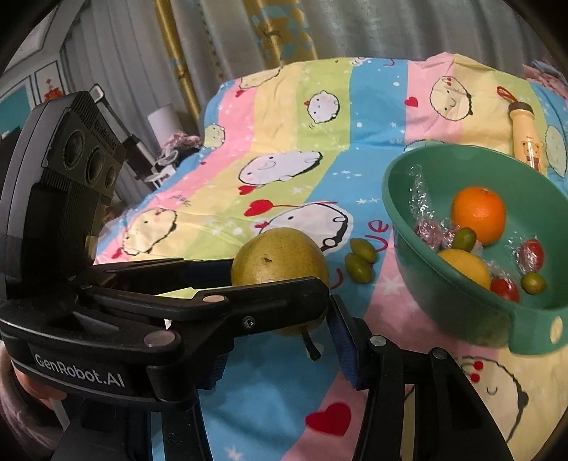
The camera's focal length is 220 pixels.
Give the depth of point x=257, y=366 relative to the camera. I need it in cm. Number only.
14.4
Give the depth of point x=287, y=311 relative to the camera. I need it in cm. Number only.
7.8
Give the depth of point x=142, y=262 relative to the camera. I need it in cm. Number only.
12.1
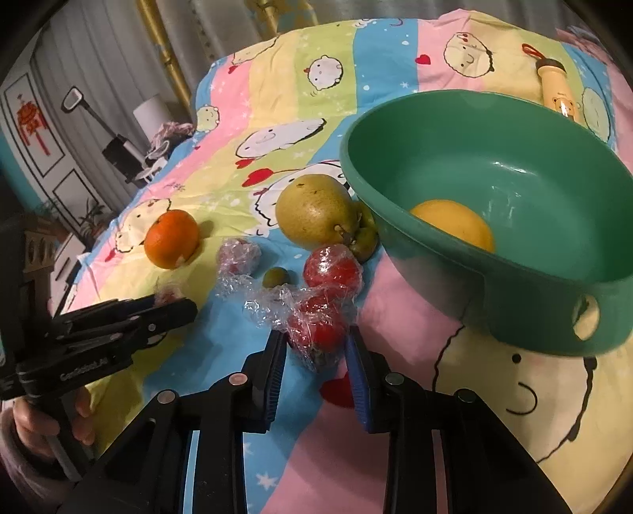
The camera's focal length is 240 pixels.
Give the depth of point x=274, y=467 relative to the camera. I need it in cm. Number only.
9.1
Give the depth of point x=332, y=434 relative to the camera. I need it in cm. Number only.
9.8
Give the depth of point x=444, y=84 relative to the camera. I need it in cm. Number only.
27.8
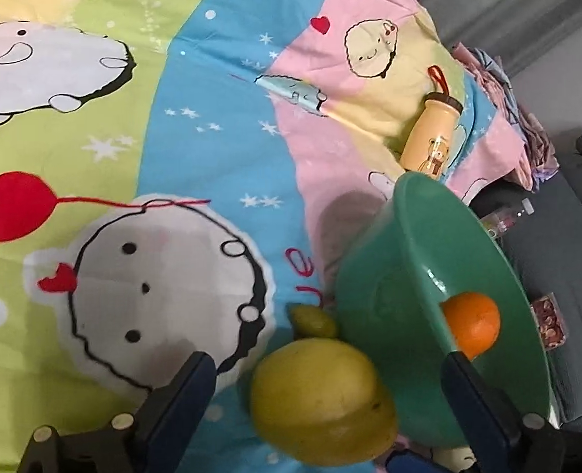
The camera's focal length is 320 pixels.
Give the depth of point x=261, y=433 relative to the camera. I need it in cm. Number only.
10.7
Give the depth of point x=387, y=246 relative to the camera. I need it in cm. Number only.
15.4
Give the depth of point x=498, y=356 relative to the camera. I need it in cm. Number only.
23.1
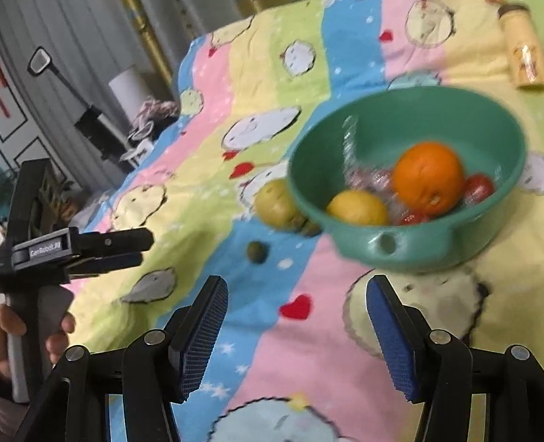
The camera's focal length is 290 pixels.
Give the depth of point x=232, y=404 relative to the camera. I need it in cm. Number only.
18.8
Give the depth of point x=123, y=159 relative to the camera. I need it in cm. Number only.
81.5
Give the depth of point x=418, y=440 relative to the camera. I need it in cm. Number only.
4.3
